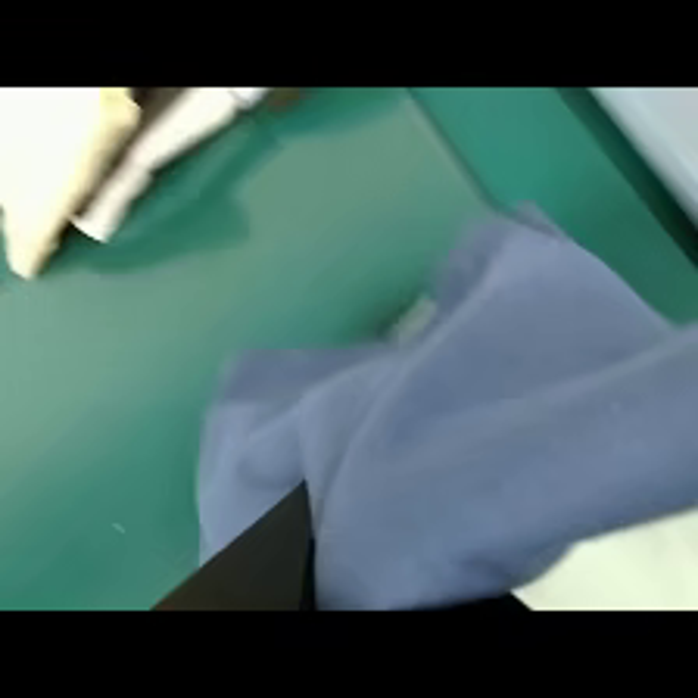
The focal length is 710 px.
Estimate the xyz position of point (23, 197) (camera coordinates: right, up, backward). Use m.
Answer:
(-0.205, 0.140, -0.527)

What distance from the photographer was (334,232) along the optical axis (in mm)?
501

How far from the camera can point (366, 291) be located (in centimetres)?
48.2

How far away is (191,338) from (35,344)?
0.135 m

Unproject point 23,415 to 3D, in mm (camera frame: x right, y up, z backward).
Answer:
(-214, -22, -548)

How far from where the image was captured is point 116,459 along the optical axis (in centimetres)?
51.4

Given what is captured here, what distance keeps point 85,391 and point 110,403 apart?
0.082 feet

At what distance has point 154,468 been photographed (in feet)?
1.649

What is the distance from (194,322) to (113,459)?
11.5 cm

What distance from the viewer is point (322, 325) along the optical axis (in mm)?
486

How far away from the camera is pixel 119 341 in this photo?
0.536 m

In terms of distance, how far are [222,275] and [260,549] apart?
0.415m

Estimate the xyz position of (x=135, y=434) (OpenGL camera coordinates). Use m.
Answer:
(-0.120, -0.034, -0.514)

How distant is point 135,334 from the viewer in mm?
533

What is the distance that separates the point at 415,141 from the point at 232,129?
0.143 metres

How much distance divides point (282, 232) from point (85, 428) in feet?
0.668

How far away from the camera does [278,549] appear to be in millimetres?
124

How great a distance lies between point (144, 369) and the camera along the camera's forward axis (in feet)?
1.717
